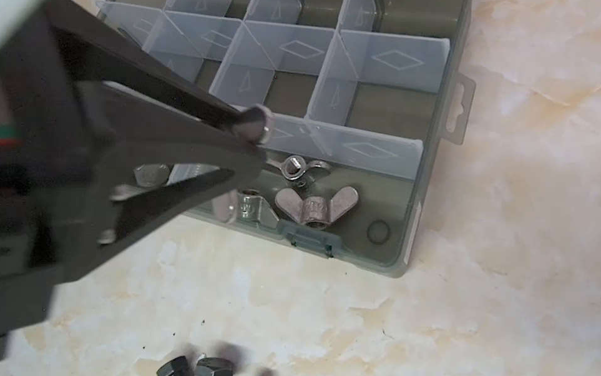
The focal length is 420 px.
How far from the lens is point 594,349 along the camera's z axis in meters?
0.203

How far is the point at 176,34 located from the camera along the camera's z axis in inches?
13.69

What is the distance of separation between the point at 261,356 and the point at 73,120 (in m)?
0.199

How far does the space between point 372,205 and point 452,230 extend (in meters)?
0.055

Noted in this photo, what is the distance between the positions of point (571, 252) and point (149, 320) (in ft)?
0.919

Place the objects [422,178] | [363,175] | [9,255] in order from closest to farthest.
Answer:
[9,255]
[422,178]
[363,175]

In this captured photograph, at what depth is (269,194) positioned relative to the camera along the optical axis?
1.019ft

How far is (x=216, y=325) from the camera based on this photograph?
29.4 cm

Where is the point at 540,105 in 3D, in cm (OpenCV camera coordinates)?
(16.2, -5.2, 25.9)

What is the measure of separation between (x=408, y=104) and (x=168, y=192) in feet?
0.609

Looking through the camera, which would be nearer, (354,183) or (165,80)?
(165,80)

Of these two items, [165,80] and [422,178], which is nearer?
[165,80]

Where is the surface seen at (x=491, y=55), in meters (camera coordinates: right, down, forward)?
(0.139, -0.090, 0.285)

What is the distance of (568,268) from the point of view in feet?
0.723

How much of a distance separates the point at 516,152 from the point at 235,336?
0.706 feet

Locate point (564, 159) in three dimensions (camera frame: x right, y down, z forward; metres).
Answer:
(0.167, -0.017, 0.241)

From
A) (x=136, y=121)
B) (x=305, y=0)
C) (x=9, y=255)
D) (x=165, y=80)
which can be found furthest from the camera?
(x=305, y=0)

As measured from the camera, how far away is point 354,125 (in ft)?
0.996

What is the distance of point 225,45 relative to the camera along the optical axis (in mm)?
344

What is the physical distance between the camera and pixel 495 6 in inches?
11.72

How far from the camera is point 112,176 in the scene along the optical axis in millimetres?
125

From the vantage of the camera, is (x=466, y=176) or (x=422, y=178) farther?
(x=466, y=176)

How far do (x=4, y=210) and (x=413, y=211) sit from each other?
172 millimetres
